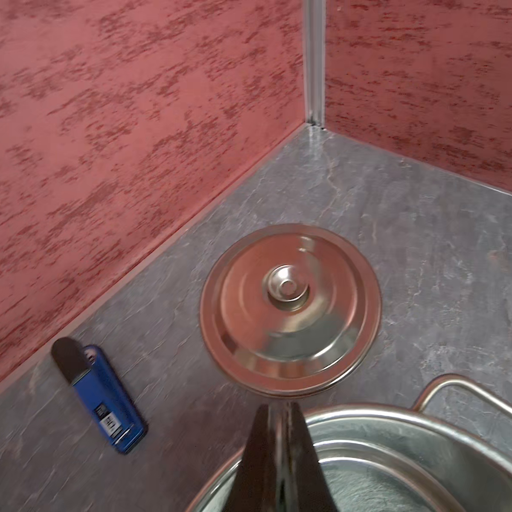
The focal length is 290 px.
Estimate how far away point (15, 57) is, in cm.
29.4
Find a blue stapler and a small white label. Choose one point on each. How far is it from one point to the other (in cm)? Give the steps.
Blue stapler: pixel (81, 363), depth ≈ 34.7 cm
Small white label: pixel (110, 423), depth ≈ 31.9 cm
Gap across the image ≈ 7.3 cm
Depth gap = 34.7 - 31.9 = 2.8 cm
Total distance = sqrt(gap across the image^2 + depth gap^2) = sqrt(7.3^2 + 2.8^2) = 7.8 cm
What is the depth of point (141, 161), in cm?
44.7
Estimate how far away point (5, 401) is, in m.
0.38
